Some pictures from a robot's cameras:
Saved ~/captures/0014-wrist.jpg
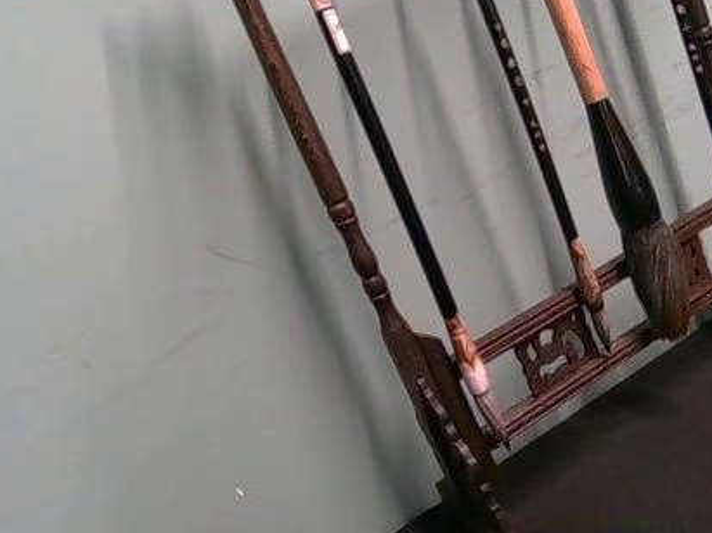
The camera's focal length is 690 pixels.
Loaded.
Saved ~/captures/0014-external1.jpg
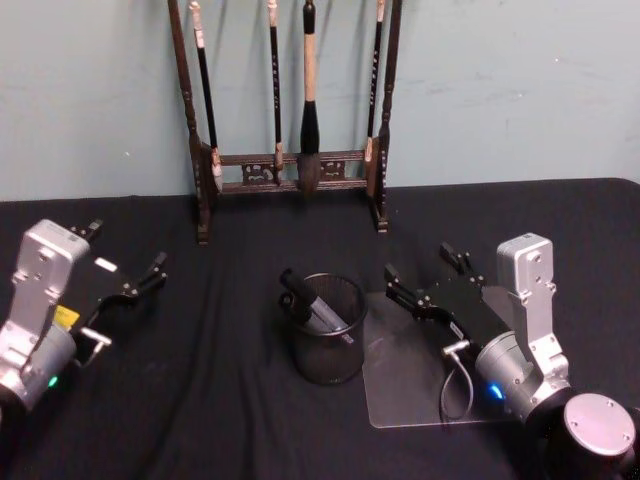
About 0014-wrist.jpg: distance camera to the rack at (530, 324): 334 millimeters.
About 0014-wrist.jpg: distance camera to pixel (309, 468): 413 millimeters.
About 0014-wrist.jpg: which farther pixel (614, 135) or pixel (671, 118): Pixel (671, 118).
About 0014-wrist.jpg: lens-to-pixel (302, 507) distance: 417 millimeters.
